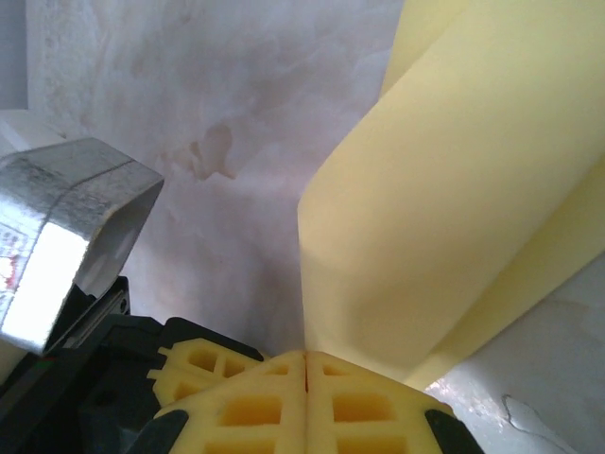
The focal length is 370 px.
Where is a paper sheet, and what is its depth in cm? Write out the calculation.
Location: (425, 202)
Edges: (376, 106), (528, 239)
Size in the image = sqrt((528 - 376)**2 + (239 - 106)**2) = 202 px
Actual size ~ 5.2 cm
Depth = focal length * actual size / size in the image = 370 * 5.2 / 202 = 9.5 cm
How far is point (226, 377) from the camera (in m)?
0.130
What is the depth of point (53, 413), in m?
0.095
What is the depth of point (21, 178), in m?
0.072
